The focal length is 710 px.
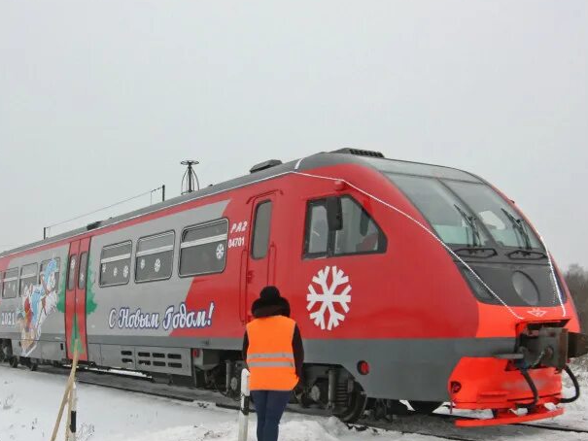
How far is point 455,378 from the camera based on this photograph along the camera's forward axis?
6.97 m

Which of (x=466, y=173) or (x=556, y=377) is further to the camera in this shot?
(x=466, y=173)

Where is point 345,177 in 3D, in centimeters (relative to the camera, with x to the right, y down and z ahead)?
(60, -50, 838)

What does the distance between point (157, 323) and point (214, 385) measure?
5.06 feet

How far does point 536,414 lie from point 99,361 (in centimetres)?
926

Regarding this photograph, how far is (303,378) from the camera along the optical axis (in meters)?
8.95

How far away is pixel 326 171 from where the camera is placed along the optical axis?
868 cm

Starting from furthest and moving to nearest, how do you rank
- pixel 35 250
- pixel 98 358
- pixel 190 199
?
pixel 35 250 → pixel 98 358 → pixel 190 199

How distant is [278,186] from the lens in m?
9.35

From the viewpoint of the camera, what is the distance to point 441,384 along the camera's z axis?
23.2 feet

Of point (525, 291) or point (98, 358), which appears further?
point (98, 358)

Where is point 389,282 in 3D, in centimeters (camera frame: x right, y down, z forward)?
(101, 66, 761)

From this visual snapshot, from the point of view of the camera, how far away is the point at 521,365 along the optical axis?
23.4 feet

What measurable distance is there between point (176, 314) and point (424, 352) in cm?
523

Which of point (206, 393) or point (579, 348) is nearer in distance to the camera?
point (579, 348)

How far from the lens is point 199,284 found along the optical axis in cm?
1080

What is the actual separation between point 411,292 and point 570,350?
6.05ft

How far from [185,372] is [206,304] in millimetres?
1339

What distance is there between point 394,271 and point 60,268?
10.7m

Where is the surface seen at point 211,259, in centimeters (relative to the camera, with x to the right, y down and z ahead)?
(-124, 59, 1063)

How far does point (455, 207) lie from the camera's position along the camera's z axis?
8158mm

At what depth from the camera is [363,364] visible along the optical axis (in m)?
7.79

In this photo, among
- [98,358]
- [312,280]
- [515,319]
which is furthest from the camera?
[98,358]
